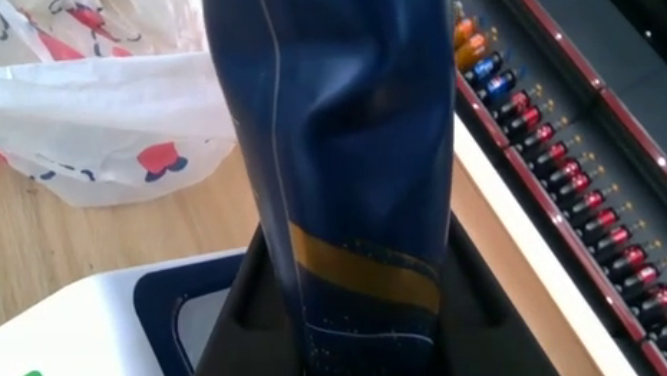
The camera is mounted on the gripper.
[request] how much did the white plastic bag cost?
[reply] i can't tell its price from a photo.
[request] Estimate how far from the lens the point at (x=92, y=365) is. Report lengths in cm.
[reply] 10.8 cm
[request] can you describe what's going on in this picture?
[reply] a shiny dark blue packet with a gold-brown band is held up close to the camera by a dark gripper. behind it there's a light wooden surface with a white plastic bag and part of a white device with a dark blue edge. a long row of bottles stands on a dark shelf off to one side.
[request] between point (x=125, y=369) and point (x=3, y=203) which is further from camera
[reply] Point (x=3, y=203)
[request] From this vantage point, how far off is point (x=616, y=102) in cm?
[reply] 169.6 cm
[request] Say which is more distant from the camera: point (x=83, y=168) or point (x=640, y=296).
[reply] Point (x=640, y=296)
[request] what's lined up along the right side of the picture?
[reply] a row of bottles
